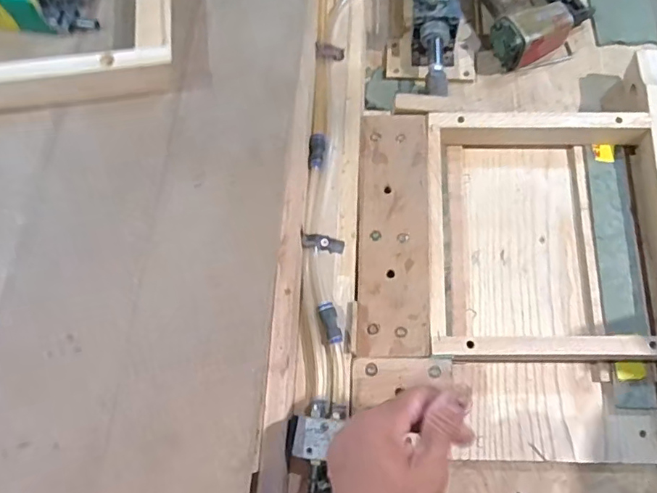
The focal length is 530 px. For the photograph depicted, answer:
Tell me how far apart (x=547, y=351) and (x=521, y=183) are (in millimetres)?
225

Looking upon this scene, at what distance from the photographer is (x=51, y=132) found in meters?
0.56

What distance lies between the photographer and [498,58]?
69.4cm

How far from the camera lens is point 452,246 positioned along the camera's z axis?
61.6cm

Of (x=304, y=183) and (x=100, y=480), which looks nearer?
(x=100, y=480)

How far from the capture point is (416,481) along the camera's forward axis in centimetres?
36.6

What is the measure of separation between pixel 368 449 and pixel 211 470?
0.14m

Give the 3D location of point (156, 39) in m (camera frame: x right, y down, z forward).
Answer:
(-0.164, -0.202, 0.534)

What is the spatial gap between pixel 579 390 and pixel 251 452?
0.35m

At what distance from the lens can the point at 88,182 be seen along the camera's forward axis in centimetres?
52.9

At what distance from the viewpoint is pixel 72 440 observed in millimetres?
461

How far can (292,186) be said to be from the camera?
0.55m

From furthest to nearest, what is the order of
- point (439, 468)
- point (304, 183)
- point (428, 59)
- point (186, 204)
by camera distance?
point (428, 59) → point (304, 183) → point (186, 204) → point (439, 468)

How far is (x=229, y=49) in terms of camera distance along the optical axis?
1.864ft

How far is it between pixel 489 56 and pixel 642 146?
243mm

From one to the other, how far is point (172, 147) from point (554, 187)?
445 millimetres

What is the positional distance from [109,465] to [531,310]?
0.44 meters

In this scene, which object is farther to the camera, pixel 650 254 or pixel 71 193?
pixel 650 254

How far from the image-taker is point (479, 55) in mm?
723

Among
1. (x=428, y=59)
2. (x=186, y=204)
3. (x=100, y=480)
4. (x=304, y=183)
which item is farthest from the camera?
(x=428, y=59)

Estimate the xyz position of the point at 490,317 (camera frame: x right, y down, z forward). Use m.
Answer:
(0.188, 0.081, 0.590)

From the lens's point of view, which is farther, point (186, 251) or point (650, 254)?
point (650, 254)

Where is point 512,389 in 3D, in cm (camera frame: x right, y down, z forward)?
(20.5, 15.9, 56.7)
